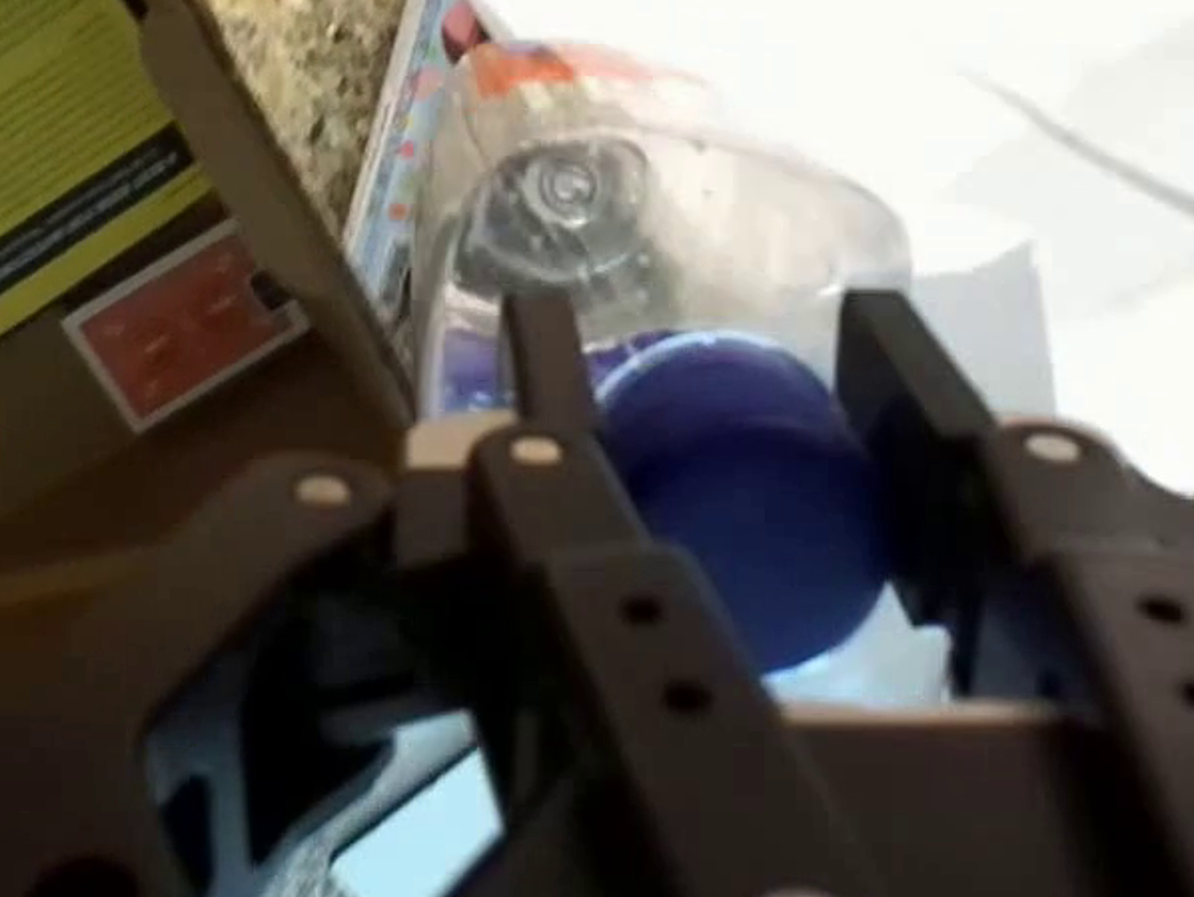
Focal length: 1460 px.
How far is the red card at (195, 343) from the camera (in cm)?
67.7
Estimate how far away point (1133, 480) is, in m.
0.124
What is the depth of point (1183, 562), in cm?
10.3
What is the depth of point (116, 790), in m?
0.088
